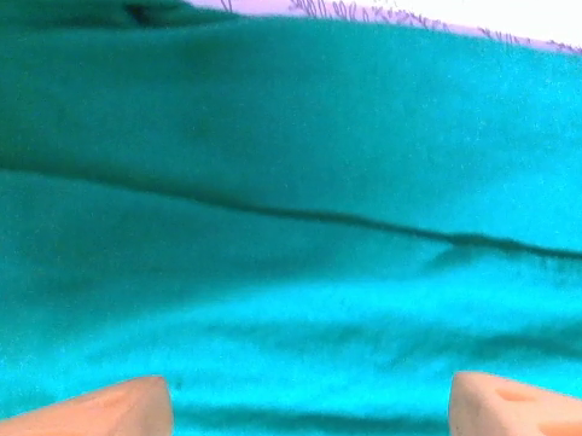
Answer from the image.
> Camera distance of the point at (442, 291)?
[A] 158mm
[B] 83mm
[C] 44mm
A
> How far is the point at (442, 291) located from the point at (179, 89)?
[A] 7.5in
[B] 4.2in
B
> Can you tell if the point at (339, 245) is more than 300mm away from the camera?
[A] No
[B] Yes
A
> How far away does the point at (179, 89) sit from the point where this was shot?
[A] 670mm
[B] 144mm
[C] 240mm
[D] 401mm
B
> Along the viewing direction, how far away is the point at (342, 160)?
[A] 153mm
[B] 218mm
A
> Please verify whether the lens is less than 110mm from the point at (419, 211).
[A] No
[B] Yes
A
